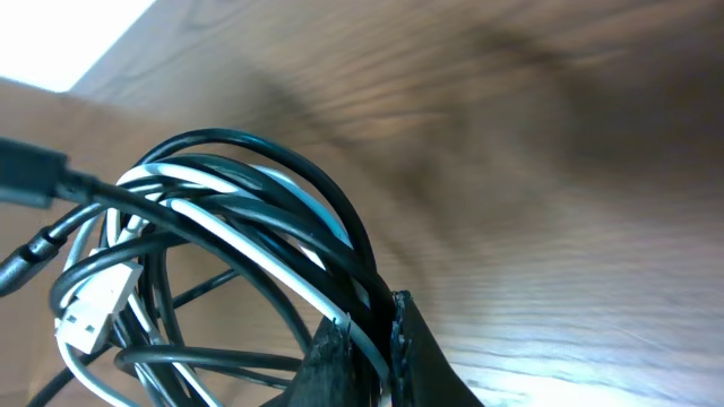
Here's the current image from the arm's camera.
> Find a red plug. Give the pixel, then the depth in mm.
The camera can't see the red plug from here.
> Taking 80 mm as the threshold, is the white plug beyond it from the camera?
yes
